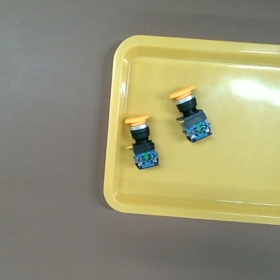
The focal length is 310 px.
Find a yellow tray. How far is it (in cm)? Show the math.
Pixel: (256, 176)
Endpoints: (217, 219), (231, 43)
Span in pixels = sqrt((231 - 217)^2 + (219 - 43)^2) = 177 px
Actual span: about 26.5 cm
Depth = focal length * actual span / span in pixels = 310 * 26.5 / 177 = 46.4 cm
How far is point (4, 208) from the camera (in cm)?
53.0
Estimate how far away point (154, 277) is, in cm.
54.7
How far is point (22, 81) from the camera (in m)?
0.482
